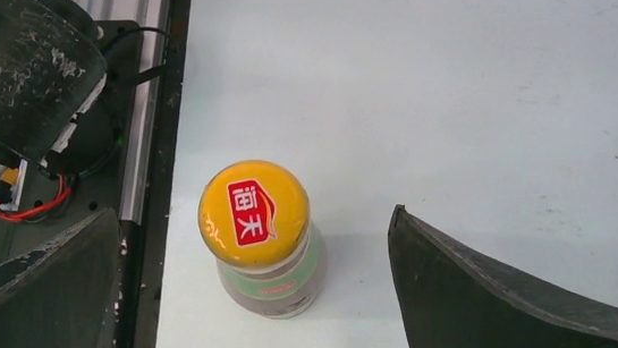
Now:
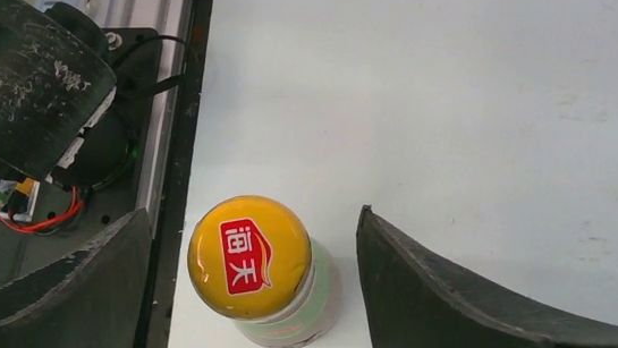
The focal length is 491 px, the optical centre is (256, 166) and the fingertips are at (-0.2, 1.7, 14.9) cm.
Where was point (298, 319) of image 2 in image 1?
[294, 277]
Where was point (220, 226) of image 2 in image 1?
[227, 186]
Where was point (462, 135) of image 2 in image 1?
[430, 118]
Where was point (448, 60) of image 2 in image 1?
[416, 49]
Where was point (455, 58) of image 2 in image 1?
[422, 47]
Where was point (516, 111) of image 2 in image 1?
[479, 96]
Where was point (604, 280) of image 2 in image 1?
[561, 248]
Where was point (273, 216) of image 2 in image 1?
[275, 177]
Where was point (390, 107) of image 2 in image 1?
[364, 93]
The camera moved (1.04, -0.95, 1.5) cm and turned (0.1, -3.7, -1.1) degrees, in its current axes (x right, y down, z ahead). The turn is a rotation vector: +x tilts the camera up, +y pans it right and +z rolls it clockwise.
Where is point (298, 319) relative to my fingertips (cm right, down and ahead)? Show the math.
Same point in image 1: (294, 277)
Lens distortion: small
Without the rotation = (294, 277) rotated by (-0.1, 3.7, 1.1) degrees = (324, 280)
Disparity in y = 280 - 319 = -39 px
Pixels from centre = 280 - 166 = 114 px
Depth = (focal length * move down - pixels from centre * move ahead) / disparity = (491 * (-0.95) - 114 * 1.5) / (-39) = (-466.45 - 171) / (-39) = -637.45 / (-39) = 16.3 cm
Right of the camera = (x - centre x) * depth / focal length = (298 - 256) * 16.3 / 491 = 1.4 cm
Down from the camera = (y - centre y) * depth / focal length = (319 - 166) * 16.3 / 491 = 5.1 cm
From the fingertips = (right, down, depth) - fingertips = (1.4, 5.1, 16.3) - (-0.2, 1.7, 14.9) = (1.6, 3.4, 1.4) cm
Is that point where the fingertips would close? no
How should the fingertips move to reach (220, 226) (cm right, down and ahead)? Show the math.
Same point in image 1: (227, 186)
Lens distortion: small
Without the rotation = (227, 186) rotated by (-0.1, 3.7, 1.1) degrees = (258, 187)
Disparity in y = 187 - 226 = -39 px
Pixels from centre = 187 - 166 = 21 px
Depth = (focal length * move down - pixels from centre * move ahead) / disparity = (491 * (-0.95) - 21 * 1.5) / (-39) = (-466.45 - 31.5) / (-39) = -497.95 / (-39) = 12.8 cm
Right of the camera = (x - centre x) * depth / focal length = (220 - 256) * 12.8 / 491 = -0.9 cm
Down from the camera = (y - centre y) * depth / focal length = (226 - 166) * 12.8 / 491 = 1.6 cm
From the fingertips = (right, down, depth) - fingertips = (-0.9, 1.6, 12.8) - (-0.2, 1.7, 14.9) = (-0.7, -0.1, -2.1) cm
Is that point where the fingertips would close? maybe
